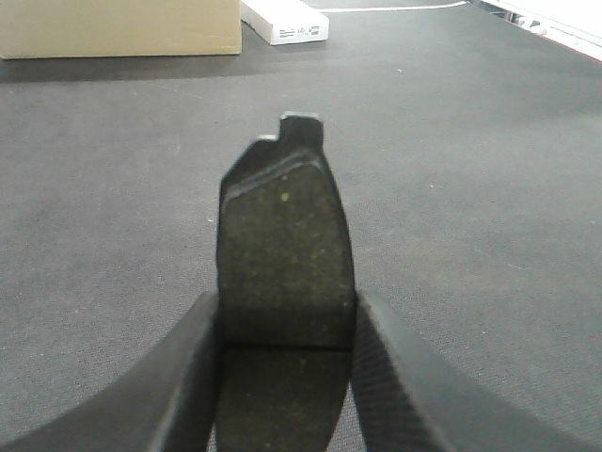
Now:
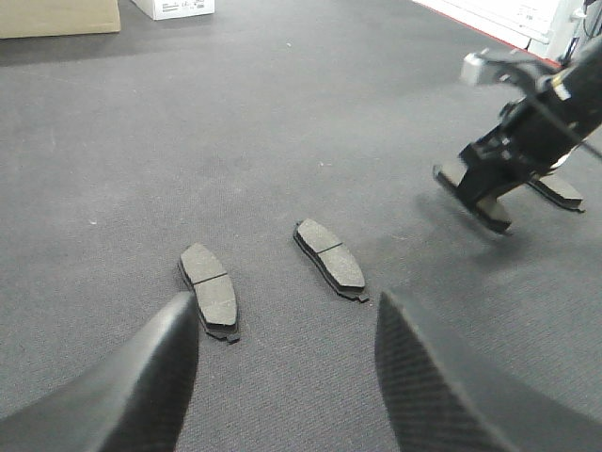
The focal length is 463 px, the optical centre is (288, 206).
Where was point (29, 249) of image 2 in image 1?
[154, 238]
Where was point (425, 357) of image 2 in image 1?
on the gripper
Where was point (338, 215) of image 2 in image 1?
[448, 237]
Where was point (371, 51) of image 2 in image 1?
[486, 79]
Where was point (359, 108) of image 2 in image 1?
[473, 134]
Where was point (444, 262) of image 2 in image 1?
[568, 298]
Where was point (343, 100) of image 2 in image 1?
[456, 125]
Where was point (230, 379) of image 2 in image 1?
hidden
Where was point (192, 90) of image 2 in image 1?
[304, 109]
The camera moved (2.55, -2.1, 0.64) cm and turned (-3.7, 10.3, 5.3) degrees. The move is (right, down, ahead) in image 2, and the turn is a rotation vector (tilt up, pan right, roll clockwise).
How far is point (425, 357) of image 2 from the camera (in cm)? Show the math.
Same point in image 1: it moves with the camera, so can't triangulate
Depth by eye ≈ 9.2 cm
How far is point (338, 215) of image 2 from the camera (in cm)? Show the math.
Same point in image 1: (448, 237)
Lens distortion: small
With the camera's turn undone = (448, 237) rotated by (3.7, -10.3, -5.3) degrees = (360, 196)
Parallax in x = 360 - 338 = 22 px
Pixels from centre = 360 - 288 = 72 px
Depth = (focal length · move right - pixels from centre · move ahead) / parallax = (463 · 2.55 - 72 · 0.64) / 22 = (1180.65 - 46.08) / 22 = 1134.57 / 22 = 51.6 cm
